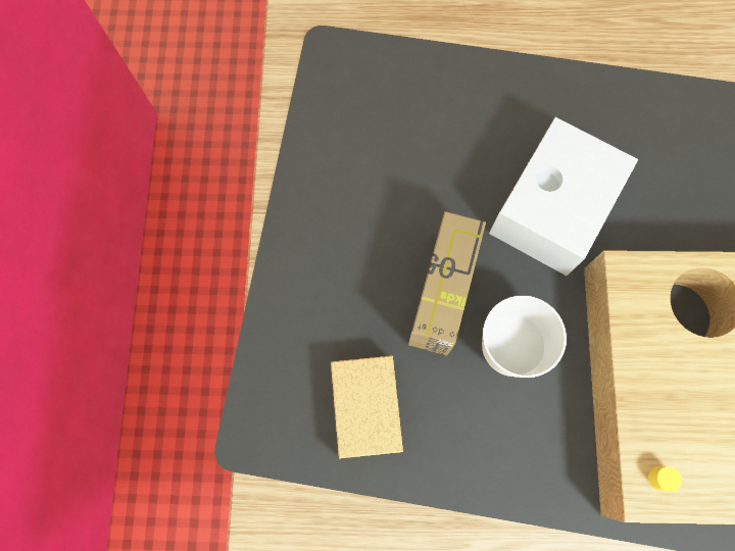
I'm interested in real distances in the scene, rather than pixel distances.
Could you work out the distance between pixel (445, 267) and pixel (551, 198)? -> 9.0 centimetres
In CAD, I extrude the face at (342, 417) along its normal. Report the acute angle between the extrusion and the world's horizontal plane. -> 89 degrees
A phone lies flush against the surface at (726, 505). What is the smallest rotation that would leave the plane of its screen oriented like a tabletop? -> 0 degrees
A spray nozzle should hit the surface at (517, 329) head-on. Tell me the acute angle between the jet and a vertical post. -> 0 degrees
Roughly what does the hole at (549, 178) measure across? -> 1.9 centimetres
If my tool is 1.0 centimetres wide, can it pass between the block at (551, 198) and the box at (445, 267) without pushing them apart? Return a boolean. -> true
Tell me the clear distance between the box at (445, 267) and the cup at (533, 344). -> 1.6 centimetres
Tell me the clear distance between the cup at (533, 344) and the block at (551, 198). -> 3.8 centimetres
